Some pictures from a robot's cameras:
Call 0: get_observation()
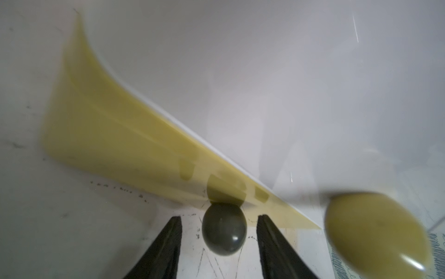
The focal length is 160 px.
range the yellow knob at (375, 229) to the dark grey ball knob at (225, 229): 0.06 m
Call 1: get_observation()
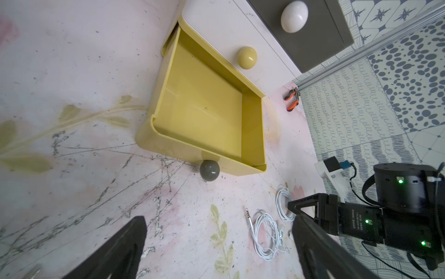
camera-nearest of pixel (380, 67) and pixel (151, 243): pixel (151, 243)
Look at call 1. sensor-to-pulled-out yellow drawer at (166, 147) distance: 0.19 m
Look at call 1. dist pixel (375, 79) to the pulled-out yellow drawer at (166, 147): 0.83 m
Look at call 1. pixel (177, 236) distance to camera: 0.20 m
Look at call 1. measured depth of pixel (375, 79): 0.61 m
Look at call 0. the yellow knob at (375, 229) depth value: 0.05 m
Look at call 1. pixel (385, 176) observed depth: 0.25 m
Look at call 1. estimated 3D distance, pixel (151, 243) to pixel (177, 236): 0.03 m
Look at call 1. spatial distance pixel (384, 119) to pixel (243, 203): 0.65 m
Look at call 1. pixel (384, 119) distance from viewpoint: 0.57 m
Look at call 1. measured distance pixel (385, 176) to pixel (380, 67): 0.59 m
